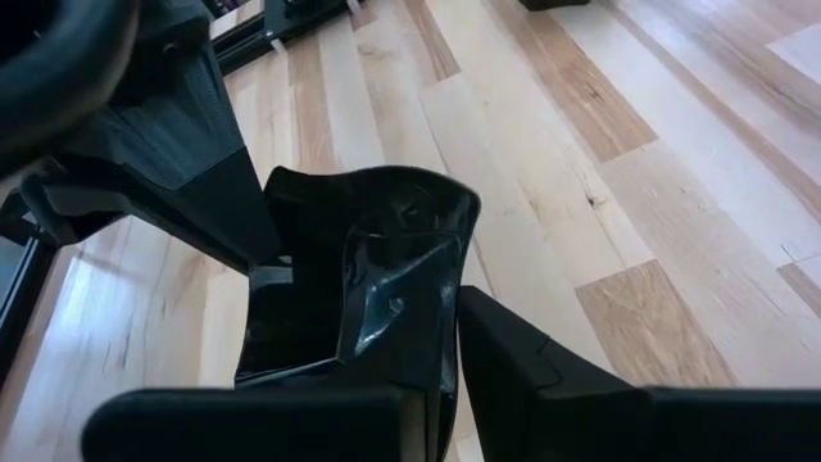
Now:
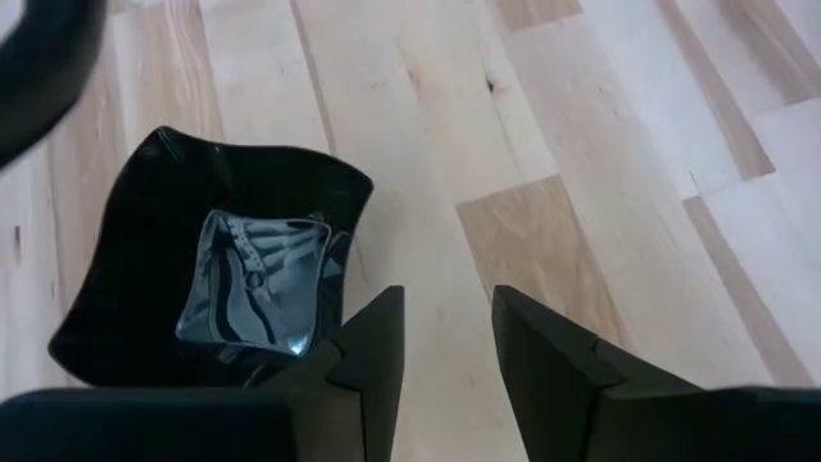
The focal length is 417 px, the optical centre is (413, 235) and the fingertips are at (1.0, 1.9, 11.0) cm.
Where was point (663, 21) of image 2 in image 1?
[732, 133]
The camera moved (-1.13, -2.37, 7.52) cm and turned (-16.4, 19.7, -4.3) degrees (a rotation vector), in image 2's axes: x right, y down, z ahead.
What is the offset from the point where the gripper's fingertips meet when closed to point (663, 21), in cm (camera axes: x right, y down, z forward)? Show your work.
Match in image 1: (732, 133)
Lens distortion: small
Corrected for the turn = (732, 133) rotated by (16.4, -19.7, 4.3) degrees = (575, 44)
Disparity in x = 575 - 663 = -88 px
Pixels from centre = 575 - 413 = 162 px
Depth = (focal length * move right - pixels from centre * move ahead) / disparity = (417 * (-1.13) - 162 * 7.52) / (-88) = (-471.21 - 1218.24) / (-88) = -1689.45 / (-88) = 19.2 cm
Right of the camera: about 11.7 cm
Down from the camera: about -10.0 cm
Offset = (right, down, depth) - fingertips = (11.7, -10.0, 19.2) - (1.0, 1.9, 11.0) = (10.7, -11.9, 8.2) cm
Would closing now pinch that exact spot? no
